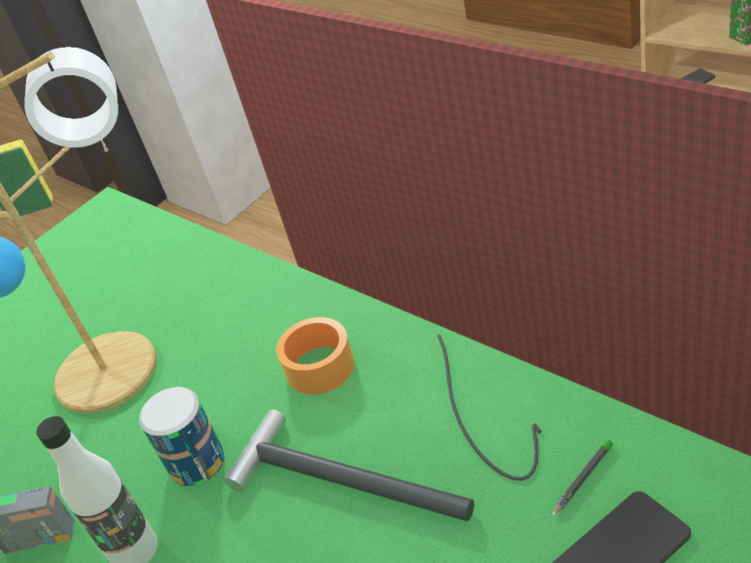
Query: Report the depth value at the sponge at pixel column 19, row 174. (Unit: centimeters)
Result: 119.2
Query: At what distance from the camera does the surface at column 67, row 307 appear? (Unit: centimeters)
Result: 125.1
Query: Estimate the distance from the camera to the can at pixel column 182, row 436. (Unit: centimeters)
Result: 110.1
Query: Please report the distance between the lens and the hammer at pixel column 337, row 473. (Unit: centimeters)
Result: 110.3
